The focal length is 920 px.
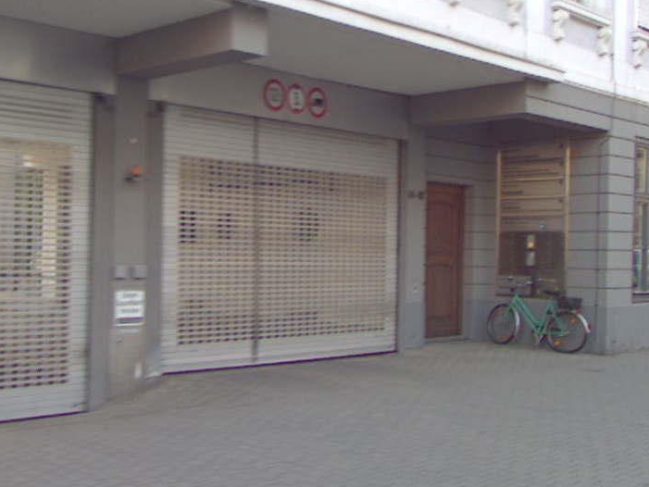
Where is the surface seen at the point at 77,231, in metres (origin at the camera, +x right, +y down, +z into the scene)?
(-2.64, -0.13, 9.53)

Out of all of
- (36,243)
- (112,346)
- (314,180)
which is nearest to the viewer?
(36,243)

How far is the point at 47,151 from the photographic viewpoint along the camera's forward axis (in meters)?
9.23

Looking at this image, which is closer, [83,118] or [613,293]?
[83,118]

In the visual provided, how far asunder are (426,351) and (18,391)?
634cm

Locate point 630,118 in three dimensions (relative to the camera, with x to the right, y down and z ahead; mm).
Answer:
(4511, -1812, 15080)

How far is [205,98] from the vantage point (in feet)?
35.6

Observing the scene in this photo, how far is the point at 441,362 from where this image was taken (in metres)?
12.5

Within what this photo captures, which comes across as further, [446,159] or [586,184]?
[586,184]

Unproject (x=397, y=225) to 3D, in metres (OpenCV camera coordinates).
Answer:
(1.00, -0.25, 13.85)

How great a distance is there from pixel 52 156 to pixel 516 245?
8765mm

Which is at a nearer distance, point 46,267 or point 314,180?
point 46,267

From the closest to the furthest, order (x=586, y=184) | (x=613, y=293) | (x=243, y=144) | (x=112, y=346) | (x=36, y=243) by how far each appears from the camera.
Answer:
(x=36, y=243) < (x=112, y=346) < (x=243, y=144) < (x=613, y=293) < (x=586, y=184)

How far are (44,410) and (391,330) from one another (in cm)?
592

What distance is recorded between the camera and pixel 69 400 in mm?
9484

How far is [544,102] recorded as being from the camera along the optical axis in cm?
1315

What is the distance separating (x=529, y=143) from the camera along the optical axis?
1575cm

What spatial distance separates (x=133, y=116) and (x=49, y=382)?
298 centimetres

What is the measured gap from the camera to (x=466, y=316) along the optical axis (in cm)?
1580

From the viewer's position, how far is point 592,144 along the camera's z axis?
626 inches

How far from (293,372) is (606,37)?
718 centimetres

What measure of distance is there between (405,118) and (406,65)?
6.16 ft

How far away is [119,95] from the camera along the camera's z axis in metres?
9.89
